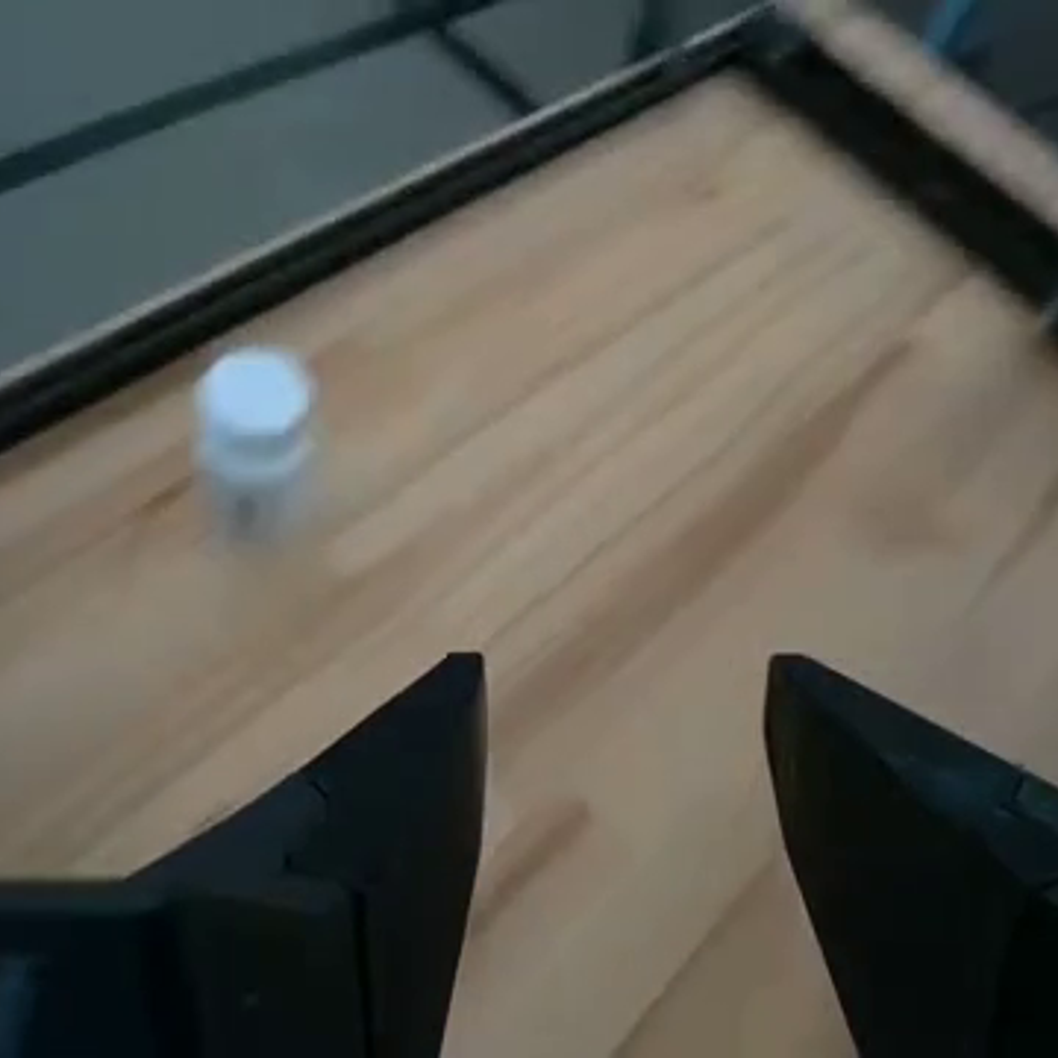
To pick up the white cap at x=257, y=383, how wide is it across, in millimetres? About 46 mm, judging by the image.
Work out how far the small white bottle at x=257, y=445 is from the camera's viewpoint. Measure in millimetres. 391 mm.
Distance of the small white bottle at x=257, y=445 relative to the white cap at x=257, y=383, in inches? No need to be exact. Straight line: 1 in.
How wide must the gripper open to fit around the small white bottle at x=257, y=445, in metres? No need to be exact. My estimate is 0.05 m.
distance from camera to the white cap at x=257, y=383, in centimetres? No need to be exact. 40 cm.
